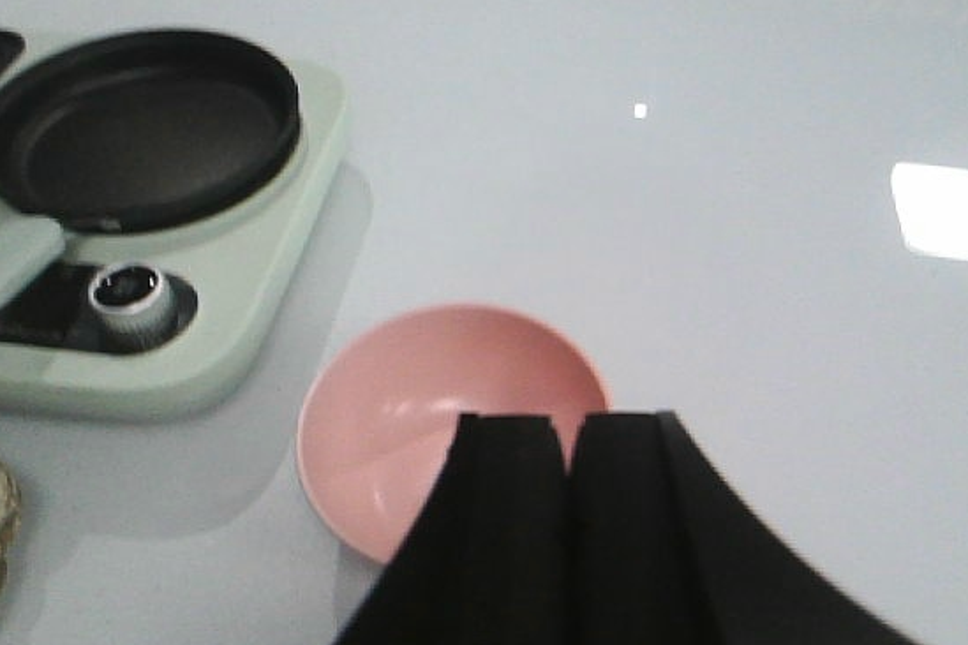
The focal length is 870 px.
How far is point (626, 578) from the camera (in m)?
0.082
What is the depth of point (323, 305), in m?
0.488
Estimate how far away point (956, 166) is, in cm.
60.3
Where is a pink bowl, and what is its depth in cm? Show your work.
Pixel: (387, 400)
Opposite edges: (304, 486), (566, 341)
Apparent size = √((566 − 304)² + (486 − 341)²) = 299 px
Actual size ≈ 13.2 cm
Depth = focal length × actual size / apparent size = 870 × 13.2 / 299 = 38.4 cm
